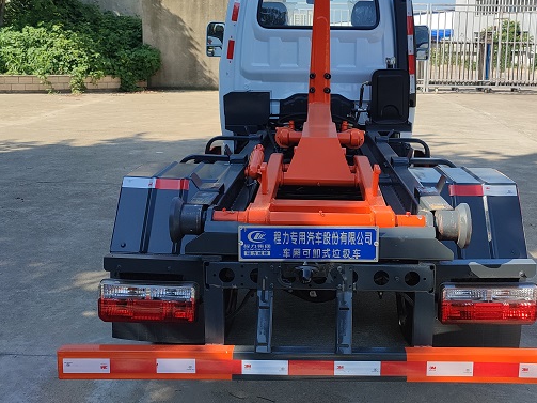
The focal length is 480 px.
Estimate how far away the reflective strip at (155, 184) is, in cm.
219.0
